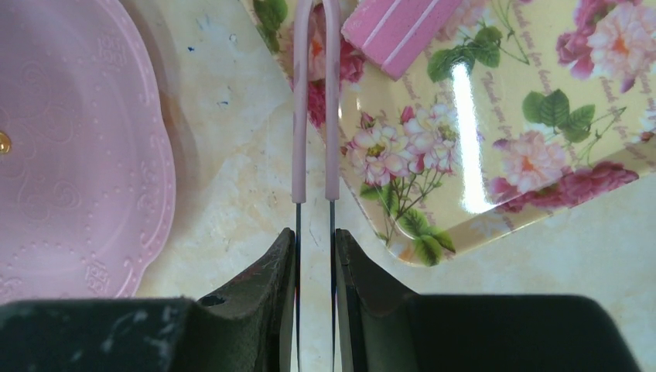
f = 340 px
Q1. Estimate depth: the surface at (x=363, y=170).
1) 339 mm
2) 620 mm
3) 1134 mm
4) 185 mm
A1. 4

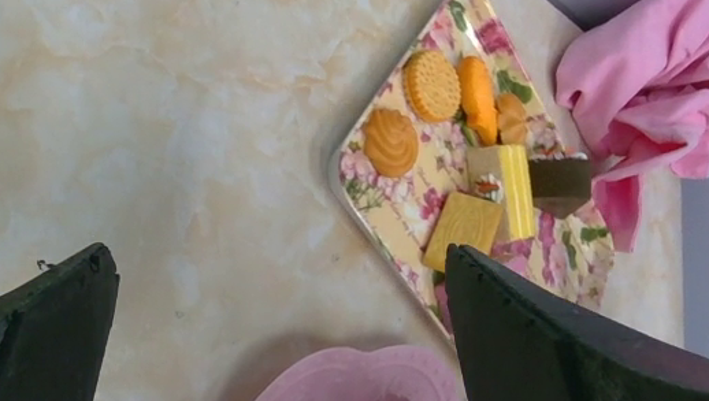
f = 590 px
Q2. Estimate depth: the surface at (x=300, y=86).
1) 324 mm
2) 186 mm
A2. 1

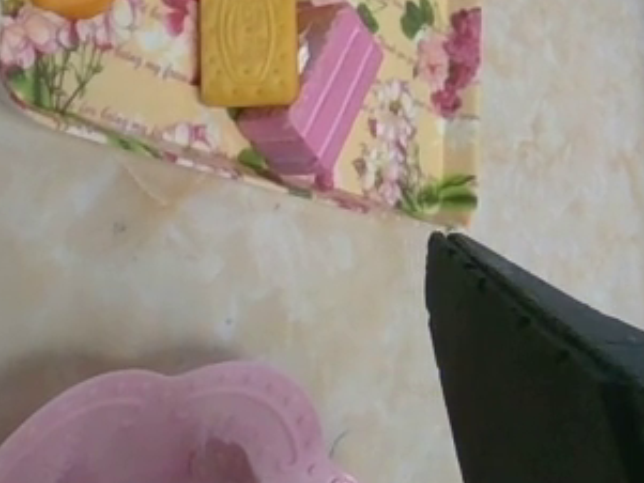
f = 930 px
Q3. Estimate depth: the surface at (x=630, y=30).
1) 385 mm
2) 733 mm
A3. 2

